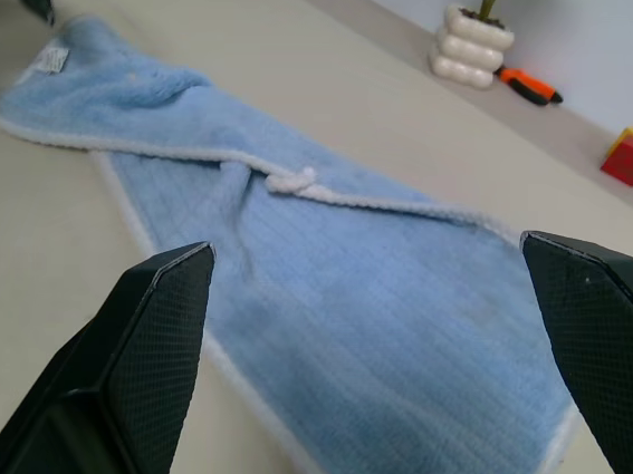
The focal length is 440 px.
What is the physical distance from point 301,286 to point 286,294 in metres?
0.011

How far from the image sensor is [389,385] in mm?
201

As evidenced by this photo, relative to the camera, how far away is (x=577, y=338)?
0.258 feet

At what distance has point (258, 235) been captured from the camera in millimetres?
254

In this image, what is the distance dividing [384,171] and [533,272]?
26.7 centimetres

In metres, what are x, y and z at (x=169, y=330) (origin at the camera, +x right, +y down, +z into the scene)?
(-0.025, 0.016, 0.076)

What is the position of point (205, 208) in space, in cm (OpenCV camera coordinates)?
(-6.4, -1.7, 26.0)

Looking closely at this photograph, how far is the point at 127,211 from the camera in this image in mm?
251

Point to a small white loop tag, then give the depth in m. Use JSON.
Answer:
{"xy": [293, 182], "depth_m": 0.296}

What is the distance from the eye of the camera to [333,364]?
20.3cm

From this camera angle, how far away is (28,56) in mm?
354

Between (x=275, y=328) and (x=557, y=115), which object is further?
(x=557, y=115)

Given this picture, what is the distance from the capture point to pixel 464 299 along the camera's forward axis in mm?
263

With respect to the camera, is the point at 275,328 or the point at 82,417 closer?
the point at 82,417

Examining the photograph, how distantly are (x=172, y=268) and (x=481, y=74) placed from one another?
0.616 meters

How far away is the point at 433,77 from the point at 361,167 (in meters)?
0.324

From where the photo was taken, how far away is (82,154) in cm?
28.1

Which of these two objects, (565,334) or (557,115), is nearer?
(565,334)
